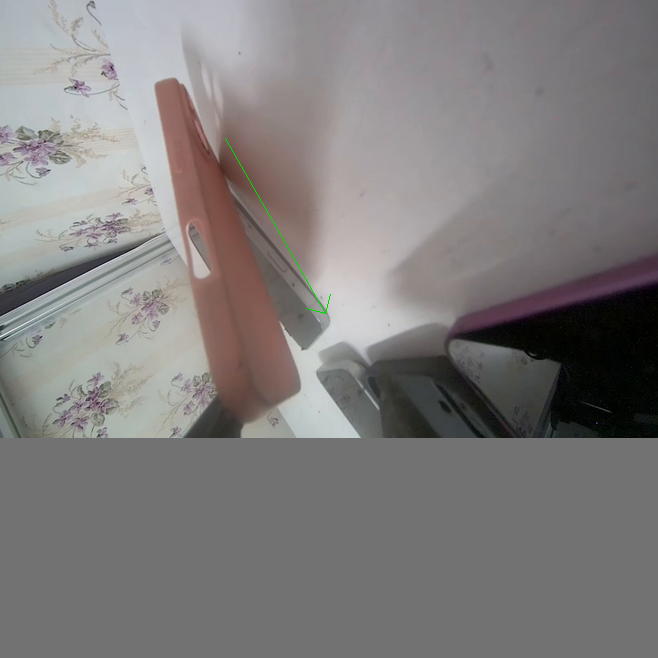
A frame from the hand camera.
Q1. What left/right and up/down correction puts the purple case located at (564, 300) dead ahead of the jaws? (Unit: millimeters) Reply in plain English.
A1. 57 millimetres right and 50 millimetres up to line up with the purple case located at (564, 300).

